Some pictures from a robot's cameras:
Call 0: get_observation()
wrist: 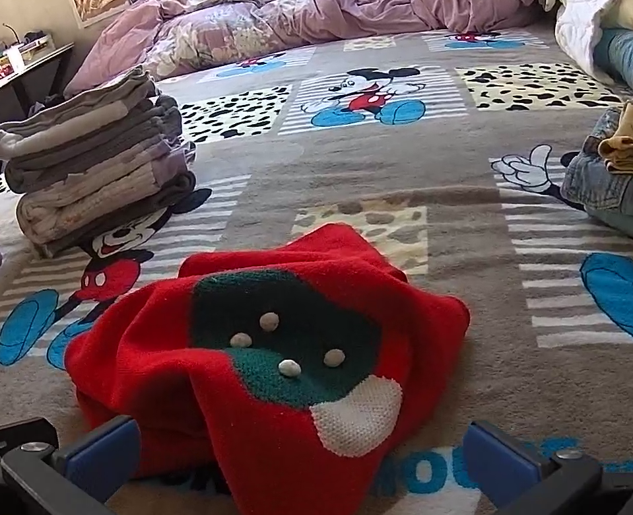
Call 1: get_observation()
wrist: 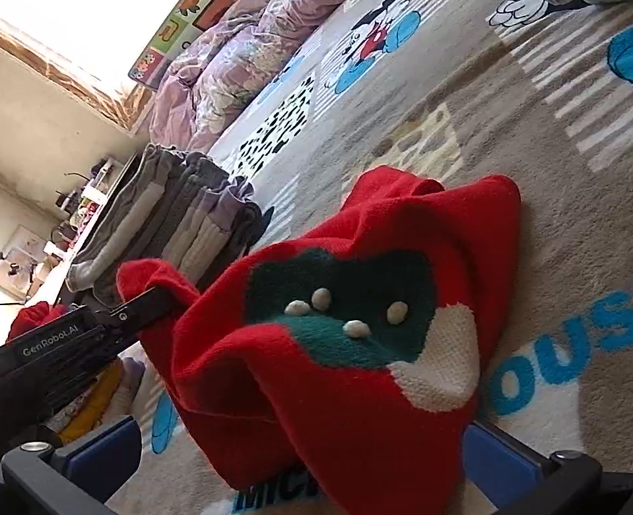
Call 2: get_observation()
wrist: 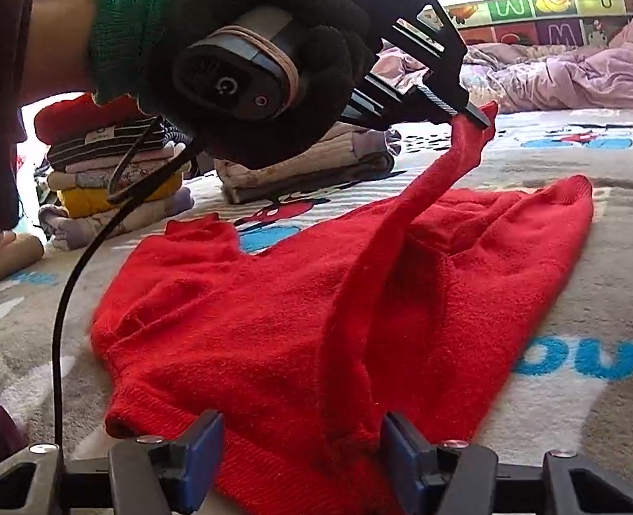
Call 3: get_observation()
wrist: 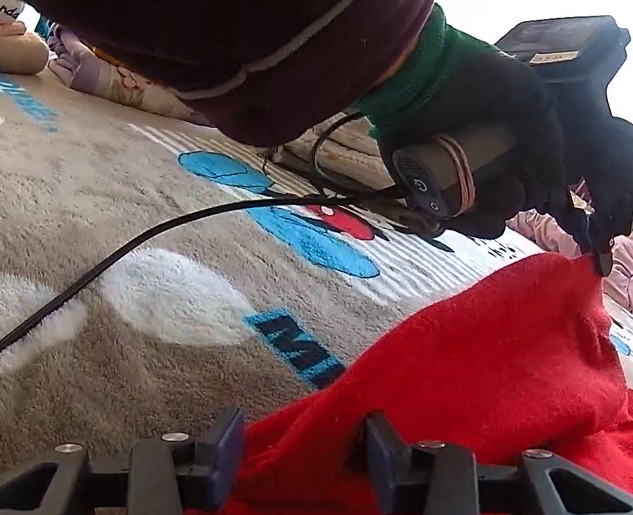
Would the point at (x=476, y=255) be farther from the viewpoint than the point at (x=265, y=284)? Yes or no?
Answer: Yes
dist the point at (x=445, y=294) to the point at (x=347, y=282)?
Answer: Around 125 mm
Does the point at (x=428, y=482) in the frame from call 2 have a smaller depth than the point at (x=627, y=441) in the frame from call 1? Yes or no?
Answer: Yes
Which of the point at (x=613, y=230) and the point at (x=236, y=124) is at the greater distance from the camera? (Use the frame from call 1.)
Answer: The point at (x=236, y=124)
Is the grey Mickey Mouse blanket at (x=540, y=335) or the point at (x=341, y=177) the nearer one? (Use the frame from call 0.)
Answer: The grey Mickey Mouse blanket at (x=540, y=335)
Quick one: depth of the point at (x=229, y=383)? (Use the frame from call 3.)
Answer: Around 177 mm
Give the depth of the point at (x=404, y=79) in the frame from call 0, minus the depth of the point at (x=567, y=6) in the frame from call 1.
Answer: 545 mm
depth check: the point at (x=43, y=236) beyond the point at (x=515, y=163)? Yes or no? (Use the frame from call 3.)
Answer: No
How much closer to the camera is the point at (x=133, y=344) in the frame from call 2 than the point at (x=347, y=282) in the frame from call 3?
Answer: 42 mm
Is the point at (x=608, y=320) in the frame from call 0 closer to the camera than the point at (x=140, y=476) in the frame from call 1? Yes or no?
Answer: Yes
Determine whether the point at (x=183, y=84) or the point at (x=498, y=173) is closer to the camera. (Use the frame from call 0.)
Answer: The point at (x=498, y=173)
